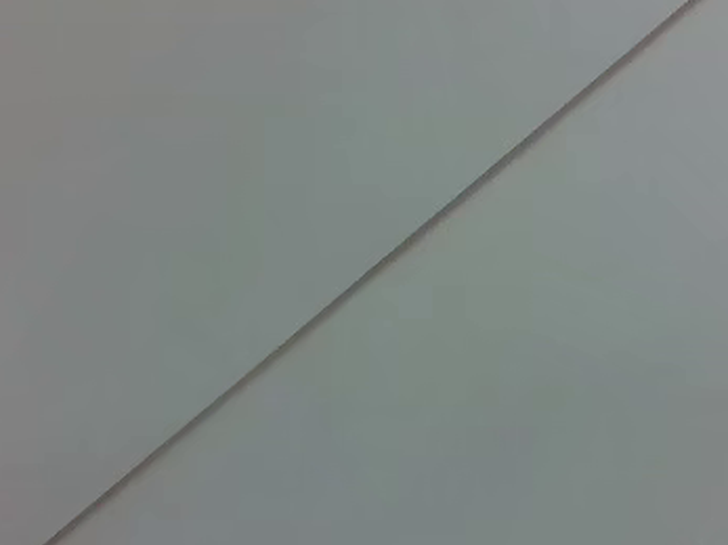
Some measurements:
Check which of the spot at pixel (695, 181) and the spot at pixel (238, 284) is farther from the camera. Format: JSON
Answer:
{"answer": "spot at pixel (695, 181)"}
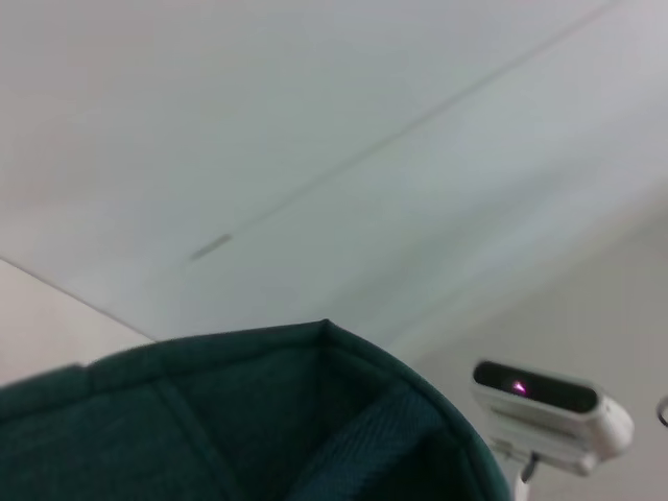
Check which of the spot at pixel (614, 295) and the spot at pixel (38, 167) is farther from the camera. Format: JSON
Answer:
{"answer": "spot at pixel (614, 295)"}
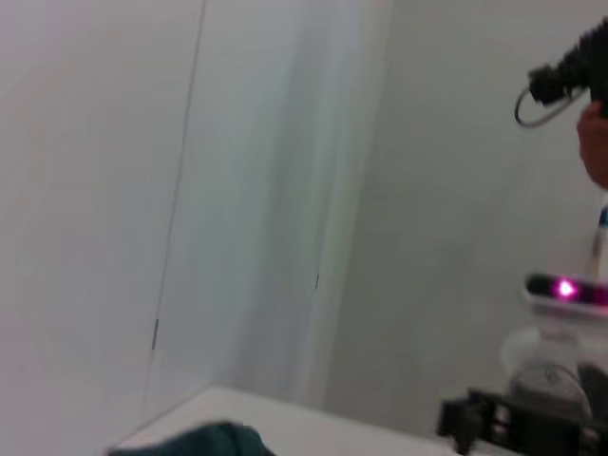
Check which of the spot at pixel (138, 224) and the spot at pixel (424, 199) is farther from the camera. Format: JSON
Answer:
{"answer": "spot at pixel (424, 199)"}
